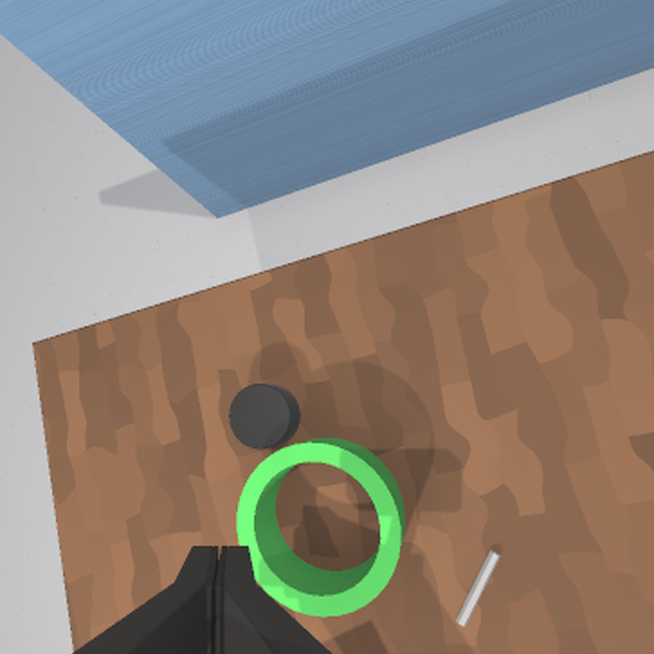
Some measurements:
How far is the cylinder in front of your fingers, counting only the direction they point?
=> Roughly 20.4 cm.
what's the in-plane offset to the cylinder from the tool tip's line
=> 1.5 cm right / 1.3 cm up.
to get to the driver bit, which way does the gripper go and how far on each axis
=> 14.4 cm right / 8.7 cm down / 17.2 cm forward.
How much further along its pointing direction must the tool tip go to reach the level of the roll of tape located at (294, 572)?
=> Roughly 18.7 cm.
